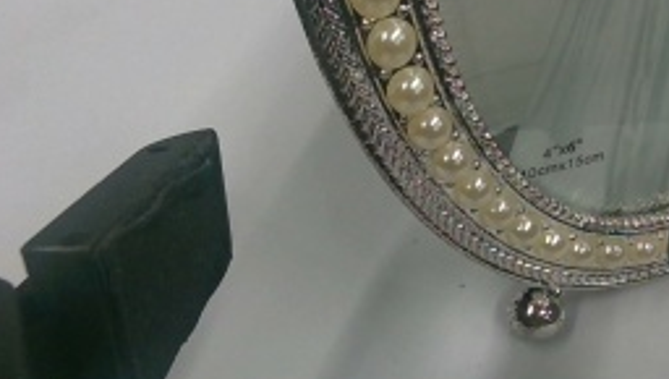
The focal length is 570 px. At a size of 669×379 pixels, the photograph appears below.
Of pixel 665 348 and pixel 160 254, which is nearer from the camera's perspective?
pixel 160 254

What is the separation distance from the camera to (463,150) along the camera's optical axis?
0.281 feet

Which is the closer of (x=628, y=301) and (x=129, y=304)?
(x=129, y=304)

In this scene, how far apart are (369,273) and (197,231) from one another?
0.210ft

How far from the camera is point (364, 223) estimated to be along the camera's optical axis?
0.486 ft

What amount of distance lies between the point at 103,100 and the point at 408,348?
12.1 cm

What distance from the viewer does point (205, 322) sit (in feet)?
0.46

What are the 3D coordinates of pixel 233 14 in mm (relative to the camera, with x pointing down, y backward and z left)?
(-60, -201, 34)

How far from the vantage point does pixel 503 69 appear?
86 mm

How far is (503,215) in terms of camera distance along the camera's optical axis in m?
0.09

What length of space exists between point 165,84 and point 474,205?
125 mm

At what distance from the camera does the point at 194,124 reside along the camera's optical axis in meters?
0.17

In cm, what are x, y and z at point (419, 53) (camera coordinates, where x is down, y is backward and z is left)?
(-1.9, -7.9, -1.2)

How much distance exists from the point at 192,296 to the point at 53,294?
0.79 inches

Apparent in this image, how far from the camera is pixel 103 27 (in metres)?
0.20

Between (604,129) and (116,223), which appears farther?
(604,129)

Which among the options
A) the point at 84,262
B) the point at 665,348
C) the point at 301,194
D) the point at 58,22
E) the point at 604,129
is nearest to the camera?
the point at 84,262

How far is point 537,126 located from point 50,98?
0.505 feet

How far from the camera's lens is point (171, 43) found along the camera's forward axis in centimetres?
19.6

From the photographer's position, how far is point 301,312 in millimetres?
137

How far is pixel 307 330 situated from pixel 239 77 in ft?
0.29

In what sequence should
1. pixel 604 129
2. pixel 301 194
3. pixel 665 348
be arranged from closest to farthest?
pixel 604 129 → pixel 665 348 → pixel 301 194

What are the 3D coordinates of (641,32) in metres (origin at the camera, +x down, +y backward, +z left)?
(-0.027, -0.092, -0.053)
